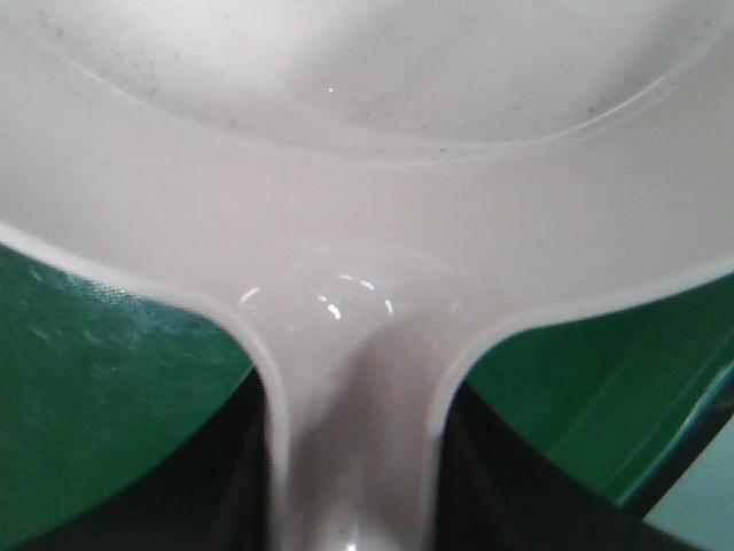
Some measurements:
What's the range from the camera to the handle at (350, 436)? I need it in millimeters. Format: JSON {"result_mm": 97}
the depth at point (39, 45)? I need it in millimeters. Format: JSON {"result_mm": 135}
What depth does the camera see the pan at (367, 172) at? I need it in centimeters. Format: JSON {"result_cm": 14.4}
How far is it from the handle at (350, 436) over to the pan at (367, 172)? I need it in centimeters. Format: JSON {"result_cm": 7.0}
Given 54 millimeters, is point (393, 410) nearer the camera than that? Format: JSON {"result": false}
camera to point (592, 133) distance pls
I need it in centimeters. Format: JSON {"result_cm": 14.5}
